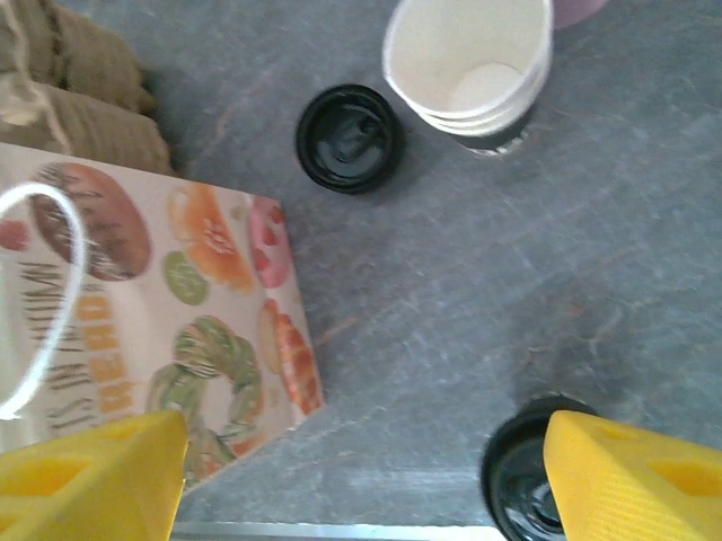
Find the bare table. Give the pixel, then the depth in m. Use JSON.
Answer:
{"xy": [451, 281], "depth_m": 0.381}

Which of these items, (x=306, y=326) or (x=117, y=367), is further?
(x=306, y=326)

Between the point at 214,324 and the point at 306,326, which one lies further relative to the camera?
the point at 306,326

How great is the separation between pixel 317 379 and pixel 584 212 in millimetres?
278

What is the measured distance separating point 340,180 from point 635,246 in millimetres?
239

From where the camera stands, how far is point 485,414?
1.209ft

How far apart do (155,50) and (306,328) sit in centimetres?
38.8

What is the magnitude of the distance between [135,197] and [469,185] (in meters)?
0.26

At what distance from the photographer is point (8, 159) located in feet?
0.70

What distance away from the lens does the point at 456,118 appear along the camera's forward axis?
0.25 m

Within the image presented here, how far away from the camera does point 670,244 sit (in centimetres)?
31.9

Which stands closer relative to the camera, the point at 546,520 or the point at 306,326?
the point at 546,520

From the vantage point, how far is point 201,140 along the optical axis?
0.49 metres

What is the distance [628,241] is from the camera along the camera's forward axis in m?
0.33

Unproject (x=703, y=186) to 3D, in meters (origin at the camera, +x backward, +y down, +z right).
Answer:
(-0.312, -0.057, 0.241)

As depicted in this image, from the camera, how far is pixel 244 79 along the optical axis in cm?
47.3

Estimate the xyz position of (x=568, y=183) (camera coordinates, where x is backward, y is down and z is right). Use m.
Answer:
(-0.347, -0.066, 0.160)

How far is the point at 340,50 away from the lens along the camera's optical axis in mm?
428
